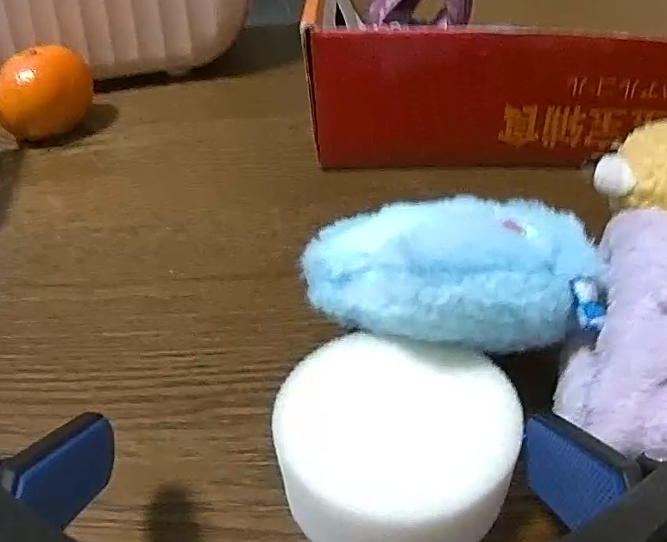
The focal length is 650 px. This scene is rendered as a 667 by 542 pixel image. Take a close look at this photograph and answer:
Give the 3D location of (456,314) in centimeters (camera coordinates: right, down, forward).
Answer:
(2.9, 1.0, 15.2)

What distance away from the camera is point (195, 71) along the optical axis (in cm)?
43.6

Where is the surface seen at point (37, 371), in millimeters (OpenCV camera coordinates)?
(-103, 35, 207)

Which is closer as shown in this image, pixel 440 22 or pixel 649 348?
pixel 649 348

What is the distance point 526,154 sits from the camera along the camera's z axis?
0.971 ft

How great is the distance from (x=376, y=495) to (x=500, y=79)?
20.4 cm

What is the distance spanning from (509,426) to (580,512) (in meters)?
0.03

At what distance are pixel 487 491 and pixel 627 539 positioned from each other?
2.51 inches

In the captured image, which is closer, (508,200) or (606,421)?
(606,421)

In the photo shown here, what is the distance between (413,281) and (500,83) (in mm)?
160

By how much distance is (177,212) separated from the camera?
0.28m

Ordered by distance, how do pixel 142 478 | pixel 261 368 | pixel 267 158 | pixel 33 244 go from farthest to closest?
pixel 267 158
pixel 33 244
pixel 261 368
pixel 142 478

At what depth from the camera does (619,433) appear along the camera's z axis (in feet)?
0.42

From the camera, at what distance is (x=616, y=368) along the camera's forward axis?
135mm

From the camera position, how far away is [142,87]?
1.370 ft

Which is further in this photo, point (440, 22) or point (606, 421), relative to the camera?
point (440, 22)

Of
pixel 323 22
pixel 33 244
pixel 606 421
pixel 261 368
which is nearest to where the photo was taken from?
pixel 606 421

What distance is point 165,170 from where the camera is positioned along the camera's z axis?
31.9cm

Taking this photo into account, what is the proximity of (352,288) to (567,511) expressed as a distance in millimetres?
74

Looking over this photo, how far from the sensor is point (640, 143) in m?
0.20

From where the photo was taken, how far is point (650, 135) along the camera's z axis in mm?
206

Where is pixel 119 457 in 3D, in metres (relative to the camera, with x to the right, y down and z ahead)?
(-0.063, 0.055, 0.178)

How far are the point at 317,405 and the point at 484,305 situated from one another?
0.151 feet
